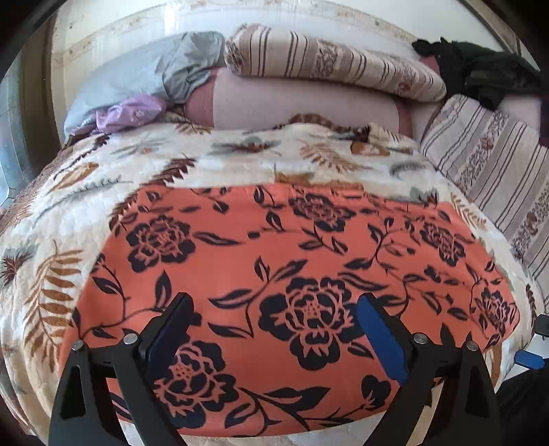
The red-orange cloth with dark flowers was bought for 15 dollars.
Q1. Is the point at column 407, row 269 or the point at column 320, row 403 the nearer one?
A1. the point at column 320, row 403

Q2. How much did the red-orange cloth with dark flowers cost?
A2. It cost 15 dollars.

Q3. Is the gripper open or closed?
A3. The gripper is open, with its two black fingers spread apart.

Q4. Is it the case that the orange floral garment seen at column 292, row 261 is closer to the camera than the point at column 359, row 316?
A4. no

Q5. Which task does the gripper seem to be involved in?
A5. Folding or handling cloth on a bed

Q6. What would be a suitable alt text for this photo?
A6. A black gripper reaches toward a red-orange floral cloth spread on a leaf-patterned bed with pillows behind it.

